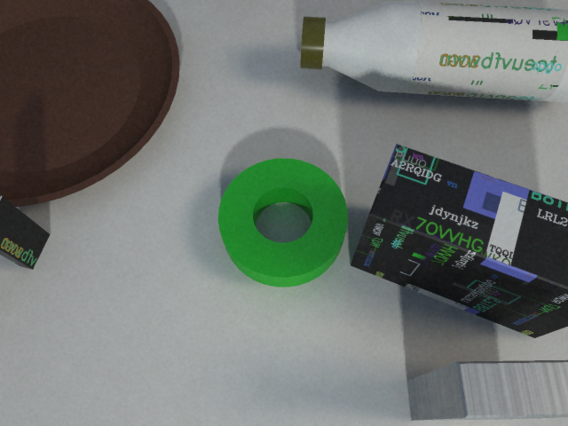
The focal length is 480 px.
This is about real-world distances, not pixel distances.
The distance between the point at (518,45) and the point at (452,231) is 5.2 inches.
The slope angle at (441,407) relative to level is 90 degrees.
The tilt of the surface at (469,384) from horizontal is 0 degrees.
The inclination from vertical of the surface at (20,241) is 0 degrees.
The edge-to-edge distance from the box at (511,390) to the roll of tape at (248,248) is 2.7 inches.
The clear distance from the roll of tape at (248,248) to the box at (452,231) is 0.3 inches.
